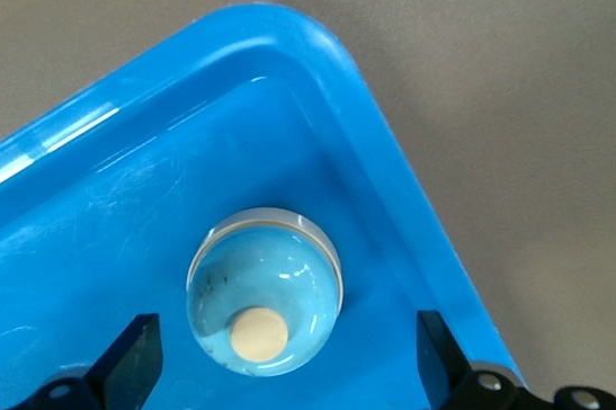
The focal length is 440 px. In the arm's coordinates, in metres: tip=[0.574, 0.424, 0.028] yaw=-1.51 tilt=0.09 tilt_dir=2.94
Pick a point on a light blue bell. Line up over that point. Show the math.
Light blue bell: at (266, 305)
Where the gripper would land: (288, 320)
Error right in the image ≈ -0.006 m
Error up in the image ≈ 0.012 m
Image right, in the arm's axes = (cos(yaw), sin(yaw)) = (cos(-1.51), sin(-1.51)) = (0.061, -0.998)
Image up, in the arm's axes = (-sin(yaw), cos(yaw)) = (0.998, 0.061)
Move = error right · image right + error up · image up = -0.006 · (0.061, -0.998) + 0.012 · (0.998, 0.061) = (0.012, 0.007) m
New position = tip + move = (0.574, 0.424) + (0.012, 0.007) = (0.586, 0.431) m
Distance to move = √(0.012² + 0.007²) = 0.014 m
Lined up before the move (within 0.02 m)? 0.014 < 0.02, so yes
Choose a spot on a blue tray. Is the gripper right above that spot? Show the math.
Blue tray: at (326, 71)
Where the gripper would land: (288, 320)
Error right in the image ≈ 0.016 m
Error up in the image ≈ 0.091 m
Image right, in the arm's axes = (cos(yaw), sin(yaw)) = (cos(-1.51), sin(-1.51)) = (0.061, -0.998)
Image up, in the arm's axes = (-sin(yaw), cos(yaw)) = (0.998, 0.061)
Move = error right · image right + error up · image up = 0.016 · (0.061, -0.998) + 0.091 · (0.998, 0.061) = (0.092, -0.010) m
New position = tip + move = (0.574, 0.424) + (0.092, -0.010) = (0.666, 0.414) m
Distance to move = √(0.092² + (-0.010)²) = 0.093 m
Lined up (within 0.02 m)? 0.093 ≥ 0.02, so no
